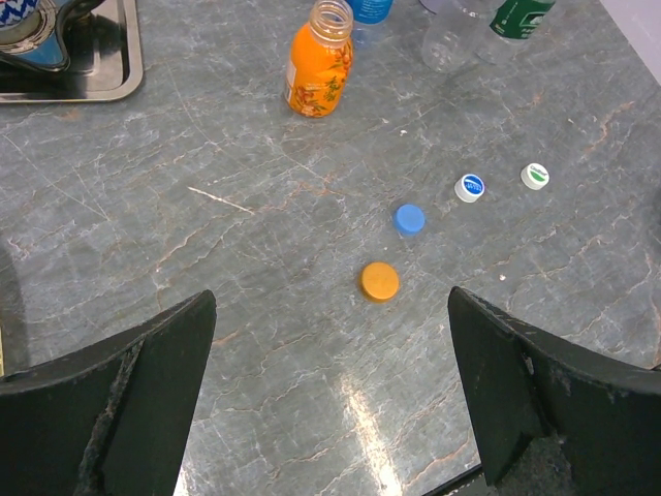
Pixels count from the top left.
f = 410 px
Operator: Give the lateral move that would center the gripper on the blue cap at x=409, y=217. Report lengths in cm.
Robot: The horizontal offset in the image from the tool tip to the blue cap at x=409, y=217 is 7.9 cm to the right.
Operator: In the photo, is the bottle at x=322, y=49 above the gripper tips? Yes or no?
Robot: Yes.
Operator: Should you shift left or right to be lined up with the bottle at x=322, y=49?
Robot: In the photo, the bottle at x=322, y=49 is found to the left of the gripper.
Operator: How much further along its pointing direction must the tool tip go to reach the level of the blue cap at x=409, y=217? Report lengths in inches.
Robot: Depth-wise, along the approach, the blue cap at x=409, y=217 lies in front of the fingers by 8.6 in.
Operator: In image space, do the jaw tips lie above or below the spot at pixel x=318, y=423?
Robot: In the shot, the jaw tips are above the spot at pixel x=318, y=423.
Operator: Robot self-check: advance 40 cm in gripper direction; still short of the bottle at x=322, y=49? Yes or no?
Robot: No
